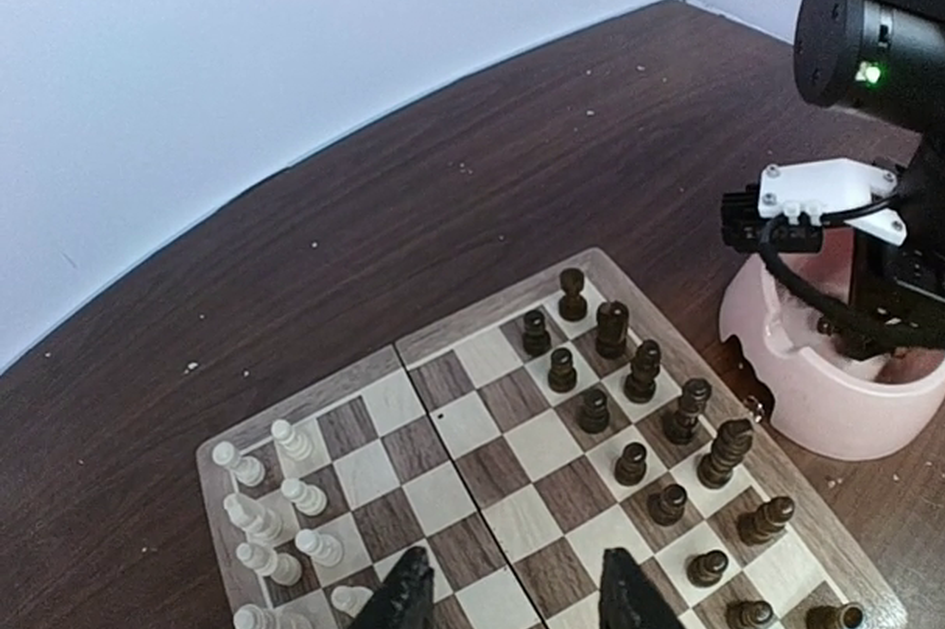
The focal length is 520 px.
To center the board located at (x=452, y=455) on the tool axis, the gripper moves 3.3 centimetres to the left and 9.0 centimetres down.
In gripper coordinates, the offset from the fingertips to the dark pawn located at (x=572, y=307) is 3.1 centimetres to the right, 3.8 centimetres down and 20.4 centimetres forward.
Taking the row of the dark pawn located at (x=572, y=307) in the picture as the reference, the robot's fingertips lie below it.
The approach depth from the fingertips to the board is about 13.8 centimetres.
